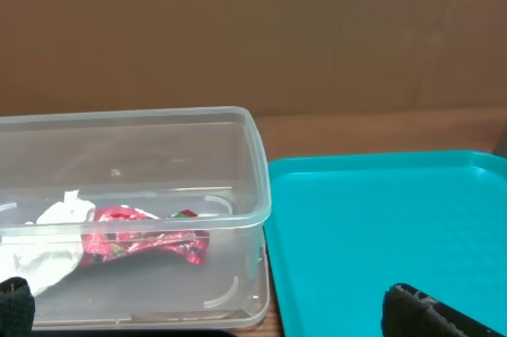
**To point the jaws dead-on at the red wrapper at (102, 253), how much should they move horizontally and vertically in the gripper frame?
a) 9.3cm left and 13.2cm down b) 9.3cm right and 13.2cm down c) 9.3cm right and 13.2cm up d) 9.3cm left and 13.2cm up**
a

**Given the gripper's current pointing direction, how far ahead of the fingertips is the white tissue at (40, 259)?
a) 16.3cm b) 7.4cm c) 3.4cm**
a

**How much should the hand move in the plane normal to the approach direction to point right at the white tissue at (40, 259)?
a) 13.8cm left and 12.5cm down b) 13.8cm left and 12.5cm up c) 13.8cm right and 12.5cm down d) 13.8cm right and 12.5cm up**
a

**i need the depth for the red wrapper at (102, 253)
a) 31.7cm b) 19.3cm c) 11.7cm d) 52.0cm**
a

